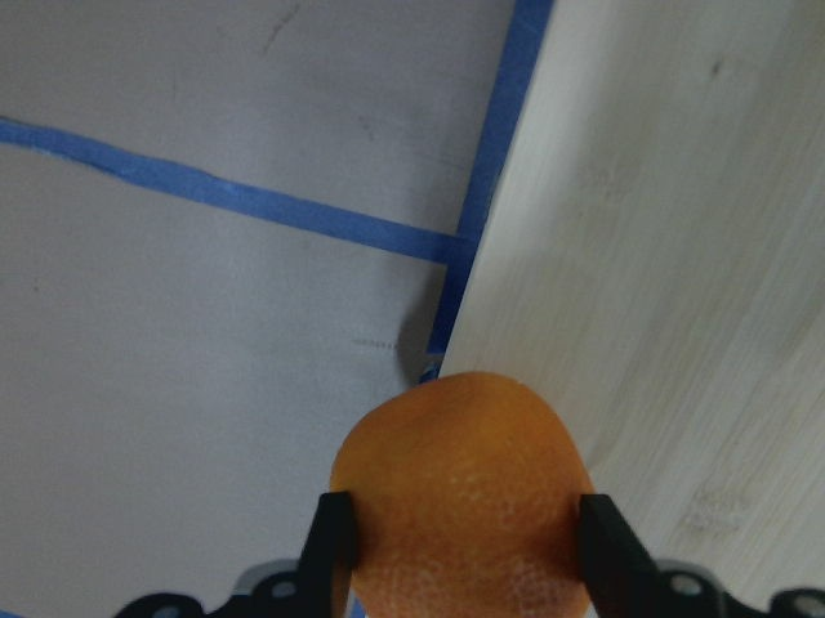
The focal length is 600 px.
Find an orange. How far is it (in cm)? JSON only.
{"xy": [465, 477], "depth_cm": 13.7}
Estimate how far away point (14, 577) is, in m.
0.270
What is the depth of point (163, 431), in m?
0.226
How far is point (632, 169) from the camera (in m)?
0.163
